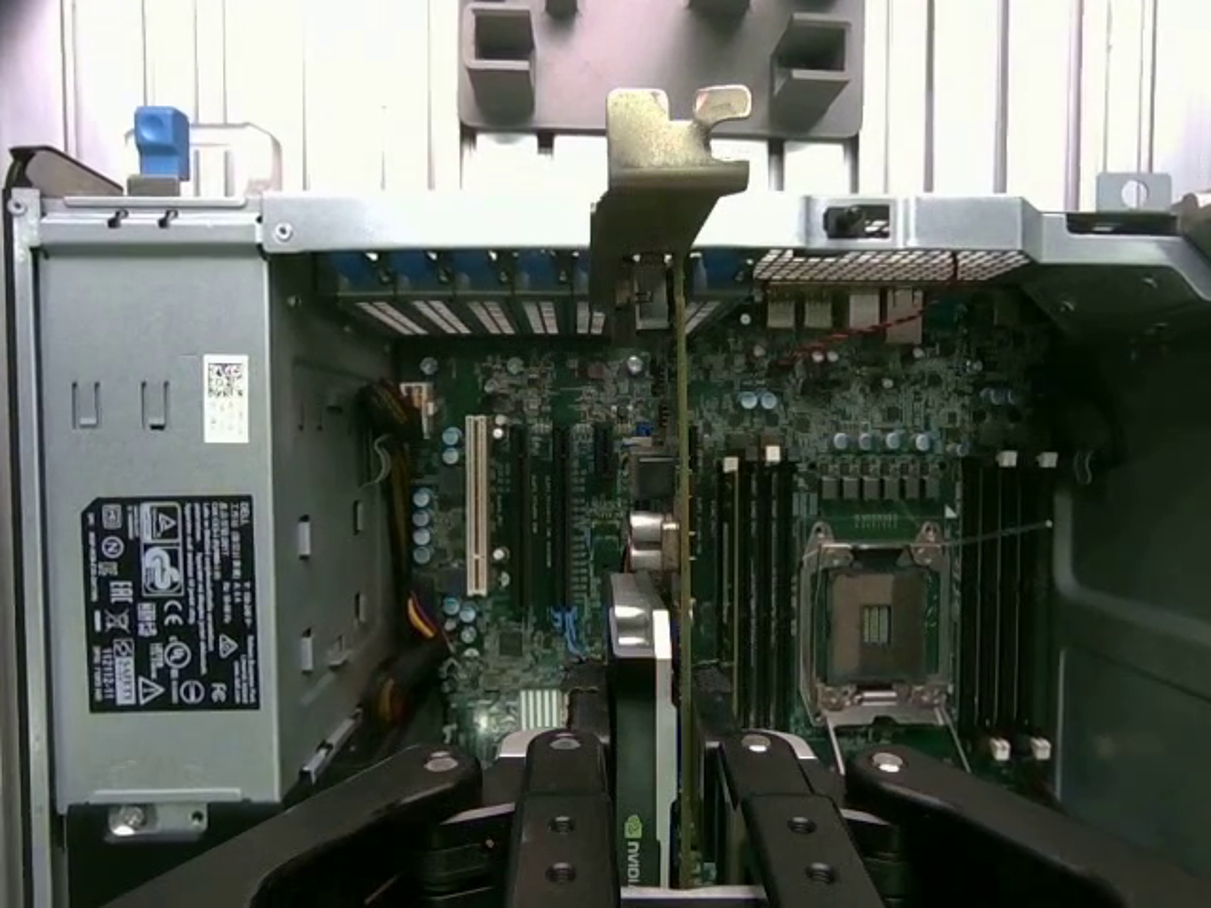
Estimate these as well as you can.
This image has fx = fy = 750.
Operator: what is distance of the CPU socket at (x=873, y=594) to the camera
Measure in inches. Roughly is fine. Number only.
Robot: 15
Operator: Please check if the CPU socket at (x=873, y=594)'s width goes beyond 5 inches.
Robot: No.
